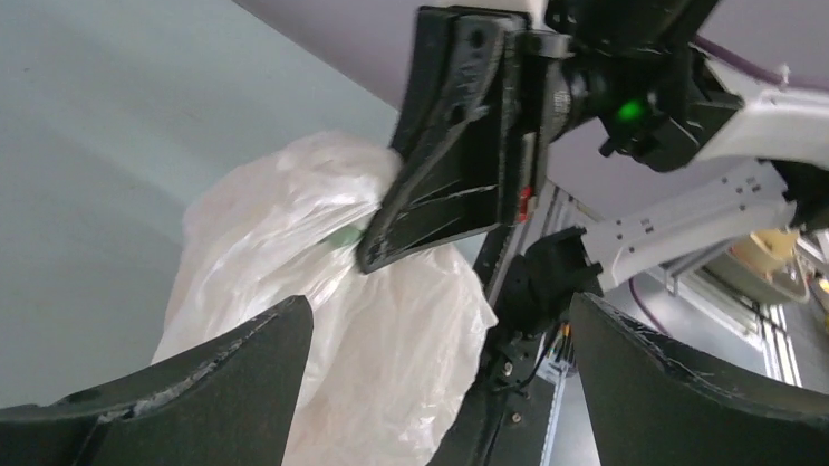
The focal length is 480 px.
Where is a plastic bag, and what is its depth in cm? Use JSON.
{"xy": [275, 225], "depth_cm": 18.3}
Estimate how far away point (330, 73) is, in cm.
74.5
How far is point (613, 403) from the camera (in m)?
0.11
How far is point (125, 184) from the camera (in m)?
0.49
